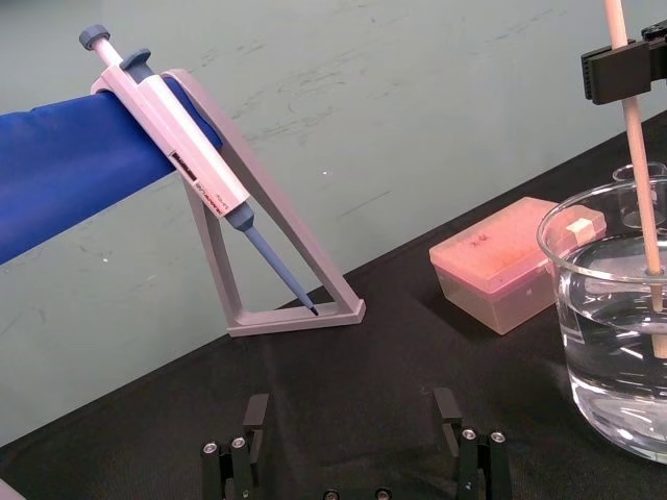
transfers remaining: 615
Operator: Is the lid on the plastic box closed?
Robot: Yes, it's closed.
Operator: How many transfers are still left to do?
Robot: There are 615 transfers remaining.
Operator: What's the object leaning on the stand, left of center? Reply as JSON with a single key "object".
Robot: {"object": "pipette"}
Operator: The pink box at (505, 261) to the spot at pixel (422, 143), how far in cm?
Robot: 48.9 centimetres.
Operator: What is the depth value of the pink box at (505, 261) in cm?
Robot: 29.1 centimetres.
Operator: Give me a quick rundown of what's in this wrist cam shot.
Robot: A lab-style setup on a black surface against a pale grey-green wall: a pipette leaning on a grey stand, a pinkish plastic box with a lid, and a glass beaker of clear liquid with a rod in it. A smaller glass vessel sits behind the beaker and something blue extends in from the left. Black gripper fingers show at the bottom edge.
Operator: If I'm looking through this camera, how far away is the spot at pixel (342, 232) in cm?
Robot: 75.5 centimetres.
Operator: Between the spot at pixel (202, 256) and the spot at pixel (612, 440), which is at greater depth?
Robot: The spot at pixel (202, 256).
